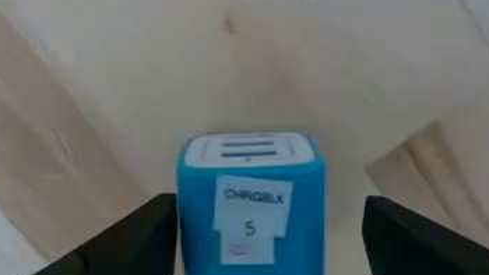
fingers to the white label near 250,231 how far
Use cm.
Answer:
2.4
